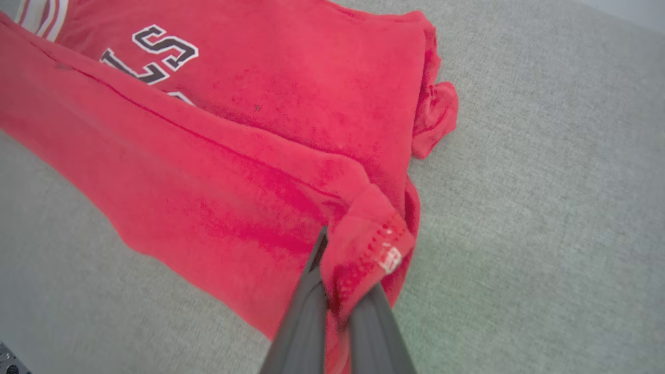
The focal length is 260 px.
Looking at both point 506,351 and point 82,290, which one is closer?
point 506,351

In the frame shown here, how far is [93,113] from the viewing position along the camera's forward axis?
176mm

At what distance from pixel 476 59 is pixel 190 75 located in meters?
0.210

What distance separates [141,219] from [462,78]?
0.791 feet

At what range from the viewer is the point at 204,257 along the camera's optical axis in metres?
0.155

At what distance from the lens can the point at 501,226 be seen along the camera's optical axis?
0.504 ft

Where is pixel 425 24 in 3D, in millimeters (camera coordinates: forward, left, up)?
(163, -60, 106)

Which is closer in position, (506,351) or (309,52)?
(506,351)

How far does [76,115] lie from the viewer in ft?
0.614

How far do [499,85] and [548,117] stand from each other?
0.039 m

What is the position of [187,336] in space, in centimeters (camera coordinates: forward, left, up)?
(15.9, 9.0, -9.3)

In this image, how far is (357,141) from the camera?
152mm

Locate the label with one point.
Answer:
(390, 258)

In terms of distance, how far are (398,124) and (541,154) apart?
0.331ft

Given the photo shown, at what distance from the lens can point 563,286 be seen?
144 millimetres

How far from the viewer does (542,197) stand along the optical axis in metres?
0.157

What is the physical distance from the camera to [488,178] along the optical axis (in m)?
0.162
